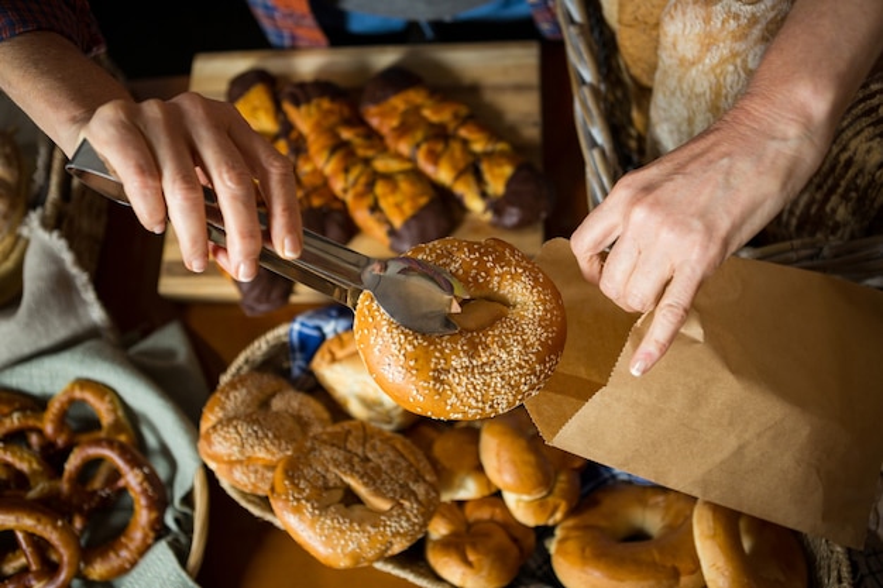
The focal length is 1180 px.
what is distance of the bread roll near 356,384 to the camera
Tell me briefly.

Maybe 79.4 cm.

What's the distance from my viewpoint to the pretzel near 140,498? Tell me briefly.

I'd estimate 78.3 cm.

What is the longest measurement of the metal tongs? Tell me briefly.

Approximately 21.5 cm.

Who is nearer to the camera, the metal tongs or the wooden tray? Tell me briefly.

The metal tongs is the nearer one.

